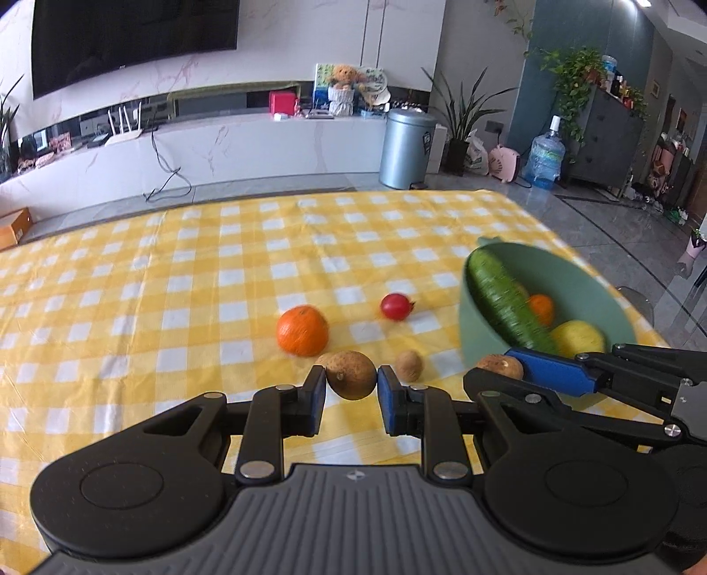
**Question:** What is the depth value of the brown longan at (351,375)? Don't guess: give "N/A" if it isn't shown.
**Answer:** 142mm.

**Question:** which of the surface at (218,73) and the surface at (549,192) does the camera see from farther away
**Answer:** The surface at (549,192).

